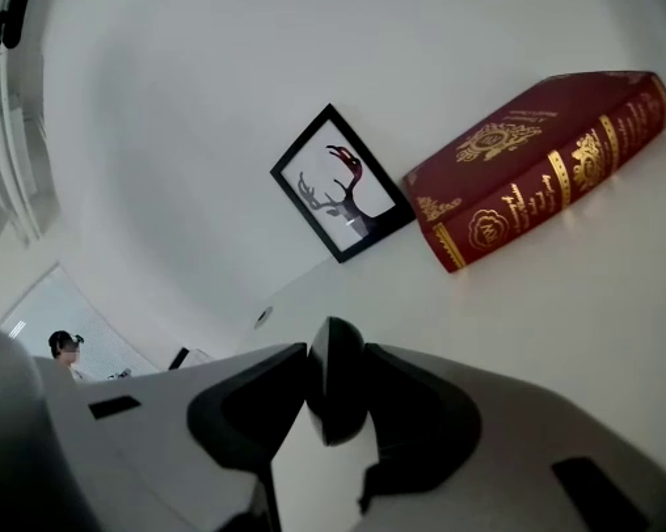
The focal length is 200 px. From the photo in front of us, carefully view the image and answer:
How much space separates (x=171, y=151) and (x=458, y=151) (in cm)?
54.0

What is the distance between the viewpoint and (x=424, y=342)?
13.3 centimetres

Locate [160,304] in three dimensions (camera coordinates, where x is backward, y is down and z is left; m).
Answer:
(-0.979, 0.253, 1.045)

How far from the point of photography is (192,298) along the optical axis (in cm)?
74.6

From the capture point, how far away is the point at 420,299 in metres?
0.164

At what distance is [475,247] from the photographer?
0.125 meters

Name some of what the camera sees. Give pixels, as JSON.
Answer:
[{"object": "dark computer mouse", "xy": [333, 381]}]

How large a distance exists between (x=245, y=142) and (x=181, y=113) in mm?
172

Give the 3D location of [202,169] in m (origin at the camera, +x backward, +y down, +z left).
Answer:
(-0.343, -0.198, 0.276)

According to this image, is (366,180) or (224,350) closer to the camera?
(366,180)

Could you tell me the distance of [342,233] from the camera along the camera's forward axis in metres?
0.313

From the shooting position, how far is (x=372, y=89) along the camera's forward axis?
7.91 inches

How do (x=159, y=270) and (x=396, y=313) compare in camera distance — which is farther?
(x=159, y=270)

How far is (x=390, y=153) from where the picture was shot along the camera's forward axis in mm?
250

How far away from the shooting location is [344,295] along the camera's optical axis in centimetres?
26.6

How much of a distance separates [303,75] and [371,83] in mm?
98

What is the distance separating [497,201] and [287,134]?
11.65 inches

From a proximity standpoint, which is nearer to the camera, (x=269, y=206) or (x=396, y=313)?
(x=396, y=313)
